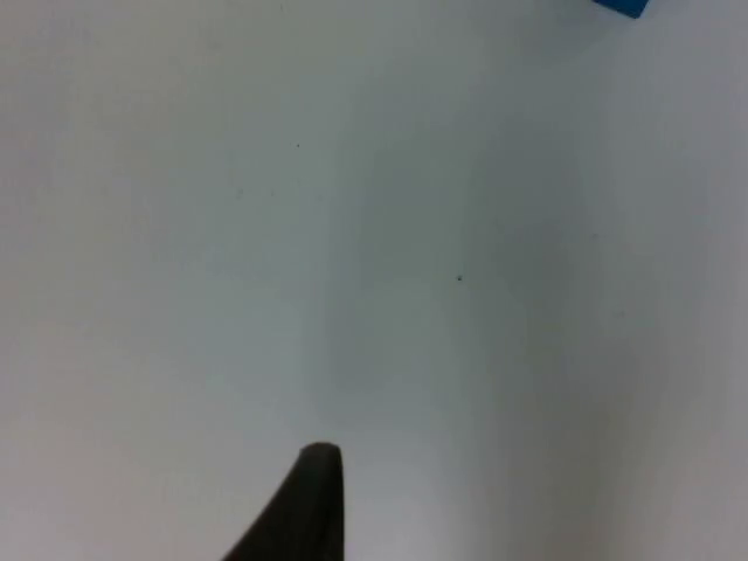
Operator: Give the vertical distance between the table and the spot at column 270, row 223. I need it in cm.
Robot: About 0 centimeters.
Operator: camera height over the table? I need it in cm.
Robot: About 32 centimeters.
